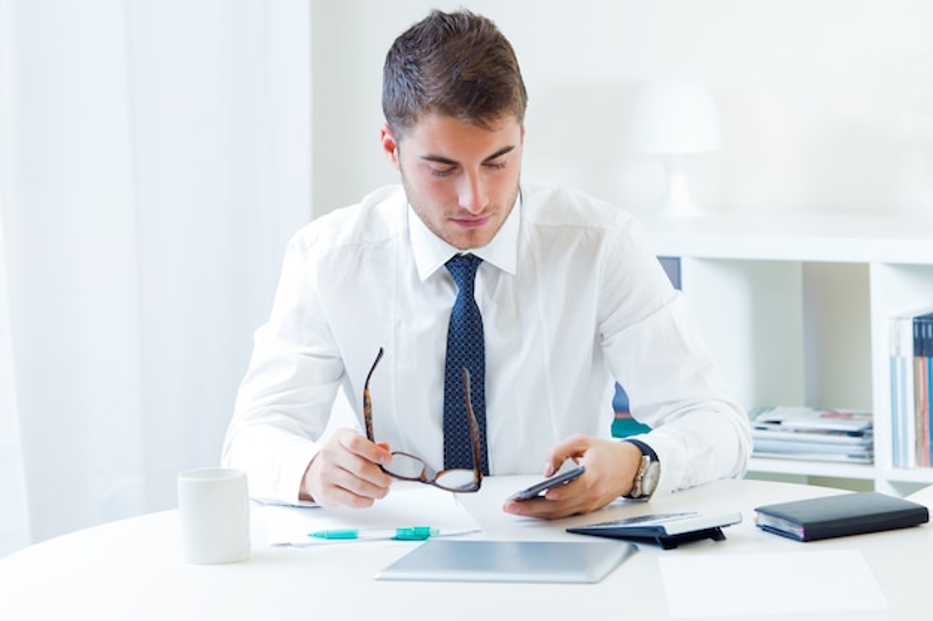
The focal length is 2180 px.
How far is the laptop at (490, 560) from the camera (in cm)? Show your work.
Edges: (396, 560), (622, 562)
Physical size ≈ 24.6 cm
Size in pixels = √((622 − 396)² + (562 − 560)²) = 226 px
Depth = focal length × physical size ÷ size in pixels = 2180 × 24.6 ÷ 226 = 237.3 cm
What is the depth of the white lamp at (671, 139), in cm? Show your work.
Edges: (676, 80), (676, 218)
Physical size ≈ 25.7 cm
Size in pixels = 218 − 80 = 138 px
Depth = focal length × physical size ÷ size in pixels = 2180 × 25.7 ÷ 138 = 406.0 cm
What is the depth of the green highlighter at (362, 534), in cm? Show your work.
Edges: (308, 534), (439, 533)
Physical size ≈ 15.0 cm
Size in pixels = √((439 − 308)² + (534 − 533)²) = 131 px
Depth = focal length × physical size ÷ size in pixels = 2180 × 15.0 ÷ 131 = 249.6 cm
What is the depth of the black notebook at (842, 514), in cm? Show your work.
Edges: (758, 527), (924, 505)
Physical size ≈ 18.8 cm
Size in pixels = √((924 − 758)² + (527 − 505)²) = 167 px
Depth = focal length × physical size ÷ size in pixels = 2180 × 18.8 ÷ 167 = 245.4 cm
